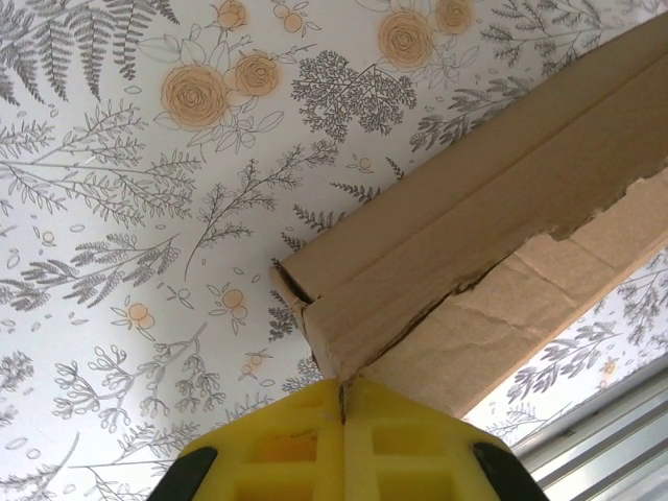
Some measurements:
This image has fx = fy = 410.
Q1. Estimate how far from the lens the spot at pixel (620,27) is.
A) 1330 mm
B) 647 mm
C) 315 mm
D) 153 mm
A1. C)

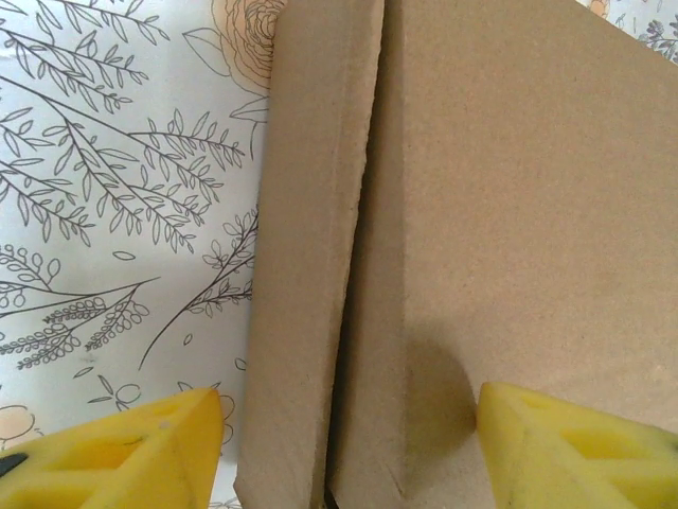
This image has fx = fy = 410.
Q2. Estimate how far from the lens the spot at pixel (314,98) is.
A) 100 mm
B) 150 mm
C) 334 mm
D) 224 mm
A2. A)

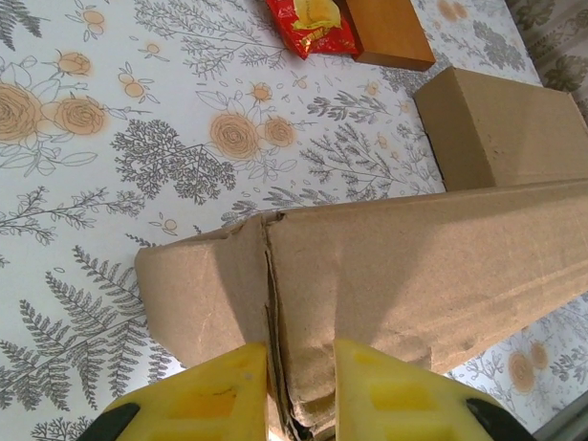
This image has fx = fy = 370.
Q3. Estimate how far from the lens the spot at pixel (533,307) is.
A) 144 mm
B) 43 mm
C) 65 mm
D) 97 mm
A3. A)

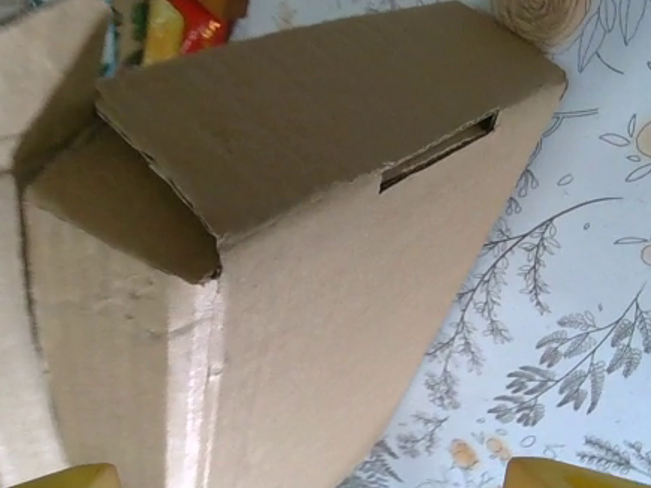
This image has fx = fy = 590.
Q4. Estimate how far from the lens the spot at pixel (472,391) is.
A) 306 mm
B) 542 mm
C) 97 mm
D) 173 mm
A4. A)

